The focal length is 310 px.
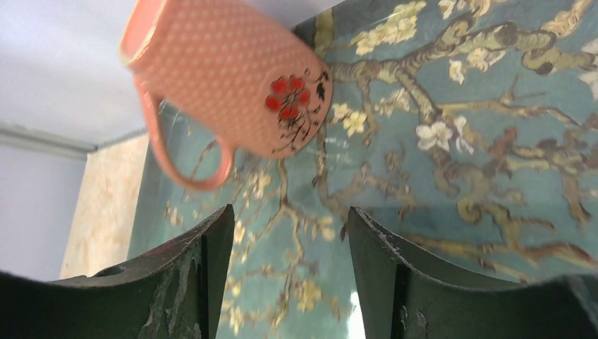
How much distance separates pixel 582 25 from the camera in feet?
0.396

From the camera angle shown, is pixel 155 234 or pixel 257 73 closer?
pixel 257 73

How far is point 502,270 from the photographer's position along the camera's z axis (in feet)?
0.388

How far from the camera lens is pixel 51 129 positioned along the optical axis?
0.472m

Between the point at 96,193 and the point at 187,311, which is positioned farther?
the point at 96,193

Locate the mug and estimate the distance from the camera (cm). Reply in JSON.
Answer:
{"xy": [226, 85], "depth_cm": 15.3}

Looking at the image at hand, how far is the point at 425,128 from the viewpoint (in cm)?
15.1

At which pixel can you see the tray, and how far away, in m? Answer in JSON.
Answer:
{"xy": [458, 162], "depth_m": 0.137}

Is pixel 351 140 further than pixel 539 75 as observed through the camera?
Yes

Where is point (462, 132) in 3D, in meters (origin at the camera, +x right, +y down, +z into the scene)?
(0.075, -0.018, 0.139)

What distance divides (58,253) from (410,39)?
64.5 centimetres

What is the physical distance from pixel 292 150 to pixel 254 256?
0.076 meters

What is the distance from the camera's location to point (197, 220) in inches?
10.24

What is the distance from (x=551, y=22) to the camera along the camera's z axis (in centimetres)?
12.7

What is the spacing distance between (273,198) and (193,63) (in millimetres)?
99

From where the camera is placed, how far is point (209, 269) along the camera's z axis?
0.105 meters

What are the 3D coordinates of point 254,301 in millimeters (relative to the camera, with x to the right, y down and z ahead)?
(-29, 84, 198)

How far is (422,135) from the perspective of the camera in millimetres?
151
